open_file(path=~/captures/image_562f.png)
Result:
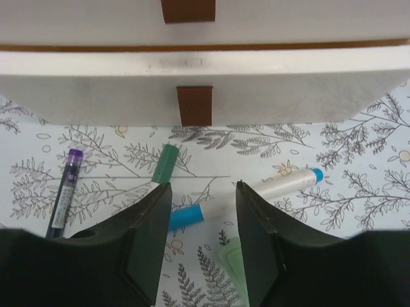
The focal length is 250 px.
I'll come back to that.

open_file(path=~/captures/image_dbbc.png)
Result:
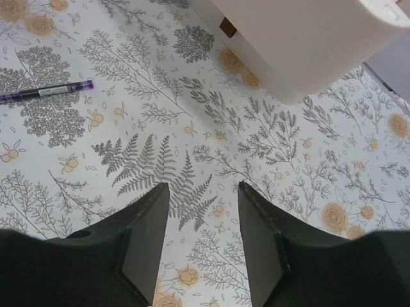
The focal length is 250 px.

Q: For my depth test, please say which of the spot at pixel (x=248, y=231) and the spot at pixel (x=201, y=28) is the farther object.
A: spot at pixel (x=201, y=28)
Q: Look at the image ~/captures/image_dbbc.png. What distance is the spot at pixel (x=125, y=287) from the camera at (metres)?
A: 0.071
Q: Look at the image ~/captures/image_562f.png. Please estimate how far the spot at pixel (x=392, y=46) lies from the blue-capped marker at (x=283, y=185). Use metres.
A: 0.105
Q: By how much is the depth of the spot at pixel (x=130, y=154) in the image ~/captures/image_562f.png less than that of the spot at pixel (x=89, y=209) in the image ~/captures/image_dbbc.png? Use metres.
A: 0.078
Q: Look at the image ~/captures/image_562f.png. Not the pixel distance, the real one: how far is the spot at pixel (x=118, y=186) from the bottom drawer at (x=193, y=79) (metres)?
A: 0.104
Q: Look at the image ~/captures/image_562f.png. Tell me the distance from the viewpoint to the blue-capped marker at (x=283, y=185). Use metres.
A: 0.185
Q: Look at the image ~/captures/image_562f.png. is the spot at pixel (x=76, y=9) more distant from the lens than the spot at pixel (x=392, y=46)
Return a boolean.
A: false
